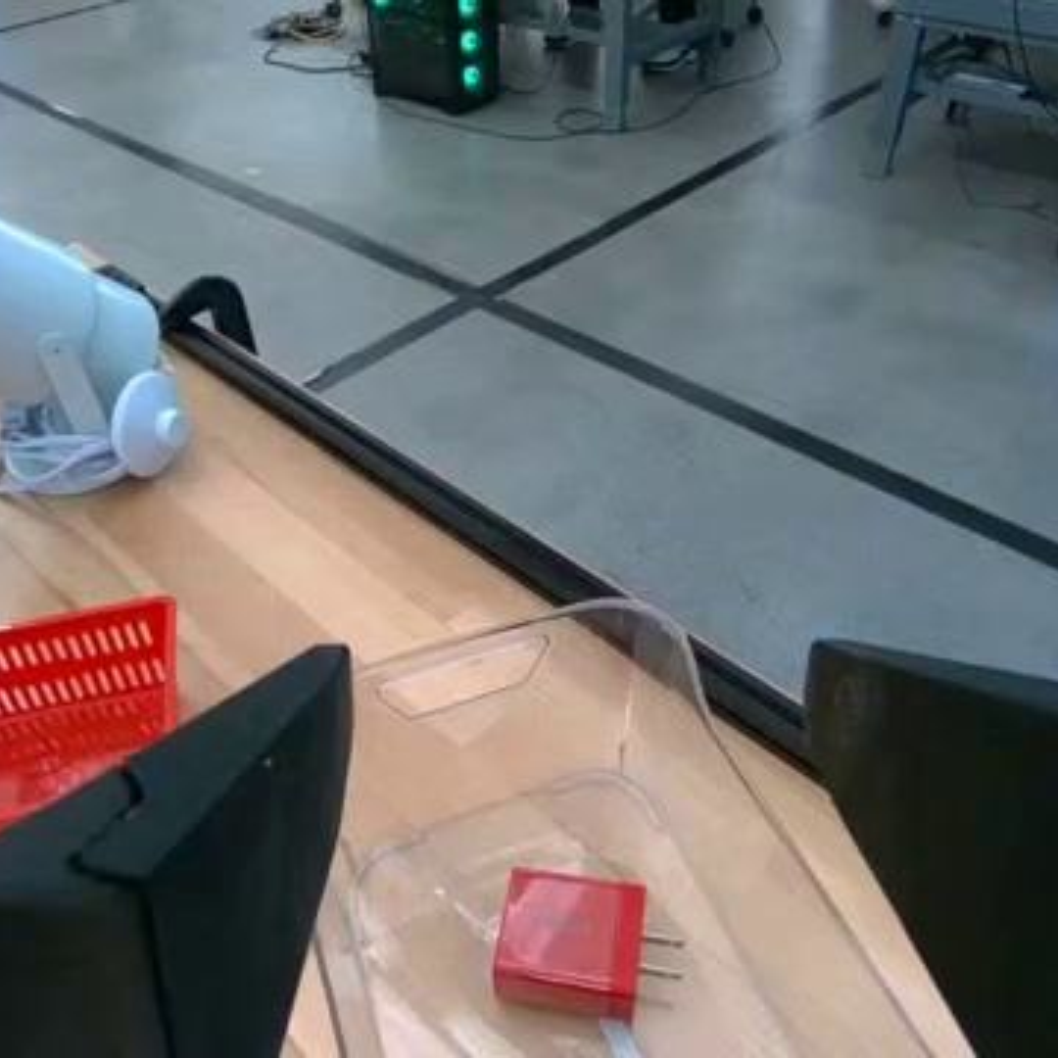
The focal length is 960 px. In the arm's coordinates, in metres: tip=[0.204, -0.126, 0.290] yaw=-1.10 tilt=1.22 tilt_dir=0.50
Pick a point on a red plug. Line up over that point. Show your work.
Red plug: pixel (568, 941)
Going straight down, the gripper lands: below the image
Gap right in the image: about -0.002 m
Gap up in the image: about 0.104 m
Image right, in the arm's axes = (cos(yaw), sin(yaw)) = (cos(-1.10), sin(-1.10)) = (0.454, -0.891)
Image up, in the arm's axes = (-sin(yaw), cos(yaw)) = (0.891, 0.454)
Move = gap right * image right + gap up * image up = -0.002 * (0.454, -0.891) + 0.104 * (0.891, 0.454) = (0.092, 0.049) m
Target = tip + move = (0.204, -0.126) + (0.092, 0.049) = (0.296, -0.077) m
Length of the move = sqrt(0.092^2 + 0.049^2) = 0.104 m
Lined up already (within 0.02 m)? 0.104 >= 0.02, so no
